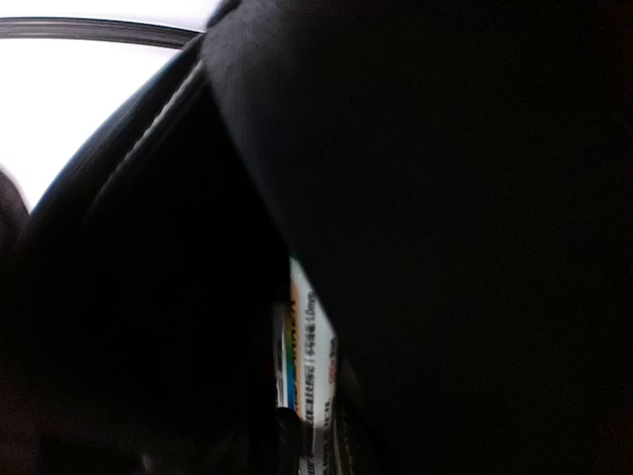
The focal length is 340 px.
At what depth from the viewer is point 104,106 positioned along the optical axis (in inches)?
17.51

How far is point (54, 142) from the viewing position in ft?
1.31

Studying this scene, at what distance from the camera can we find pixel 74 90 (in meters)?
0.42

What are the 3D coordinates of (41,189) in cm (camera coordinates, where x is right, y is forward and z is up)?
(-38.5, 38.2, 7.1)

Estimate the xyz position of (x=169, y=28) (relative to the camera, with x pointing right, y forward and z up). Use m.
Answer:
(-0.249, 0.496, 0.379)

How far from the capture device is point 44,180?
0.39m

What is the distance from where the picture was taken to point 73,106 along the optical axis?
41.8 centimetres

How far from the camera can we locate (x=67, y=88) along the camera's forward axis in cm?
41.4

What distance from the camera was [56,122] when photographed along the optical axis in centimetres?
40.2

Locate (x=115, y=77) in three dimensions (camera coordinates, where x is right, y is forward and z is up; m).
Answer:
(-0.319, 0.457, 0.267)

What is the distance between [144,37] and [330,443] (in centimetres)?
64.6

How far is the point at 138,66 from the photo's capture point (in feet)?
1.57

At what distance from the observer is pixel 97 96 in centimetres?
43.9
